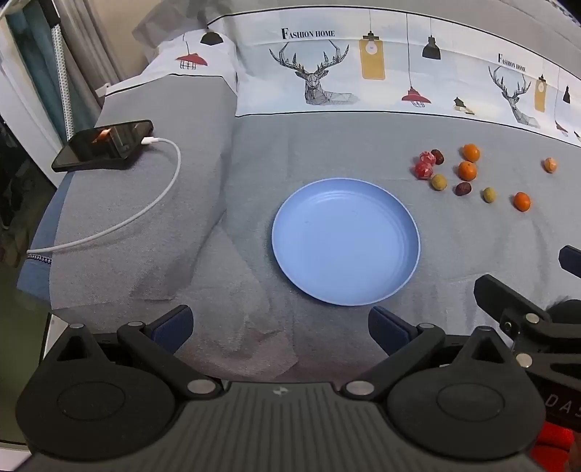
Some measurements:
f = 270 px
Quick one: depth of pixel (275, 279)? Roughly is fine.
34 cm.
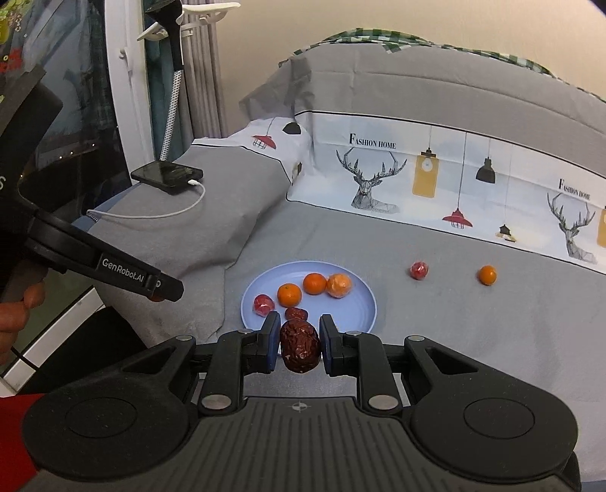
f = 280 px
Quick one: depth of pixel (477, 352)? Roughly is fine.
34 cm.
